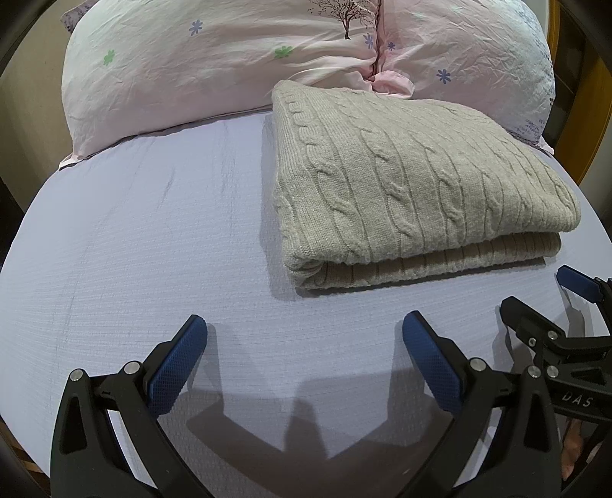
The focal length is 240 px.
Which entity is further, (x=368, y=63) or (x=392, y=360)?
(x=368, y=63)

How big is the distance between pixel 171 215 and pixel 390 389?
16.5cm

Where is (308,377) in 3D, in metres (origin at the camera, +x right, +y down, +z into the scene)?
(0.002, 0.052, 0.088)

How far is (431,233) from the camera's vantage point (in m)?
0.09

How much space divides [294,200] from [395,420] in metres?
0.10

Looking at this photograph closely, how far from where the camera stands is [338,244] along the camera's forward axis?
3.57 inches

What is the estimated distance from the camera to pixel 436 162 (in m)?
0.09

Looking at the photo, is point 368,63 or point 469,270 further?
point 368,63

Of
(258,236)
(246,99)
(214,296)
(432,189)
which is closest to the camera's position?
(432,189)

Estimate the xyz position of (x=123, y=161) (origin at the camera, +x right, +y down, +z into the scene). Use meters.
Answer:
(-0.213, -0.108, 0.205)

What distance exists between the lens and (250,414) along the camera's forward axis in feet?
0.26

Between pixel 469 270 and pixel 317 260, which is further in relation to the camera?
pixel 469 270

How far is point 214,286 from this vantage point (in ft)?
0.37

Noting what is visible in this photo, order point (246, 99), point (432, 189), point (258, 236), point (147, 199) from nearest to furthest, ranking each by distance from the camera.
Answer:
point (432, 189) → point (258, 236) → point (147, 199) → point (246, 99)

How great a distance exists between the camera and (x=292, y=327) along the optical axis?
0.10 meters

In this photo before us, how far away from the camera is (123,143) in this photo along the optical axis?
23.9 centimetres

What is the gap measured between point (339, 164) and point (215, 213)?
3.56 inches

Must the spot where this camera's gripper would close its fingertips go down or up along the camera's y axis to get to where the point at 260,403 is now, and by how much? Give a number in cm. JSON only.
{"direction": "down", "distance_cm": 2.6}

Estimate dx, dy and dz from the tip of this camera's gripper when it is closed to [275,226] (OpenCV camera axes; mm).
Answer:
(-16, -50, 7)

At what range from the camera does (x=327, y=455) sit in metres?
0.07

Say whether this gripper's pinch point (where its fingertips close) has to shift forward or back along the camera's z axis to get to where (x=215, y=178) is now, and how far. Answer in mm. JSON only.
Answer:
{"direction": "forward", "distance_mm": 38}

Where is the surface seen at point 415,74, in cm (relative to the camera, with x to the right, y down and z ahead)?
(16.6, -26.3, 24.5)

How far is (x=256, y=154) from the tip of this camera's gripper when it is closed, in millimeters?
137

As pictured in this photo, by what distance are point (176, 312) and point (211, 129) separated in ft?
0.69

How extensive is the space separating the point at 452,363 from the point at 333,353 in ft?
0.16

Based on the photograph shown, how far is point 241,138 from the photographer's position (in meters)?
0.21
